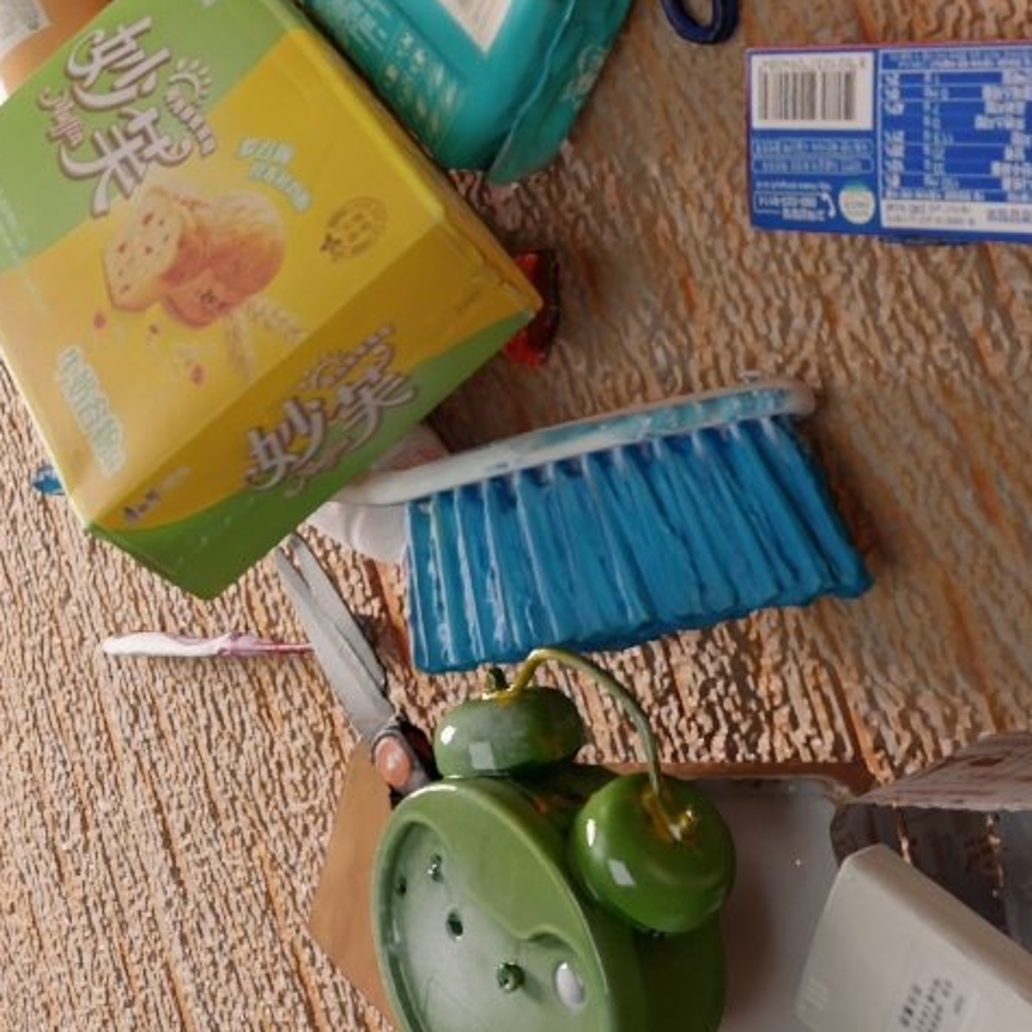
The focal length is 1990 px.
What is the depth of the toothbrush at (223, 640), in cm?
86.5
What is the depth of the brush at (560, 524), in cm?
68.7
